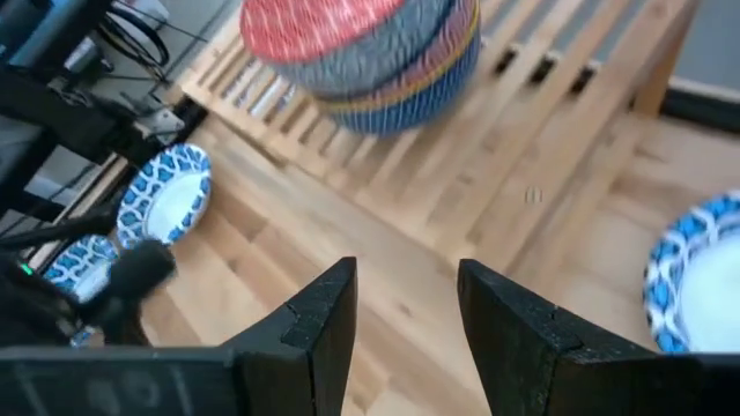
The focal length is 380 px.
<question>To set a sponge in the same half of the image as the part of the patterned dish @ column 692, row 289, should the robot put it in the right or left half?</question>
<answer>right</answer>
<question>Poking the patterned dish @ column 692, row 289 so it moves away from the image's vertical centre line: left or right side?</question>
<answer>left</answer>
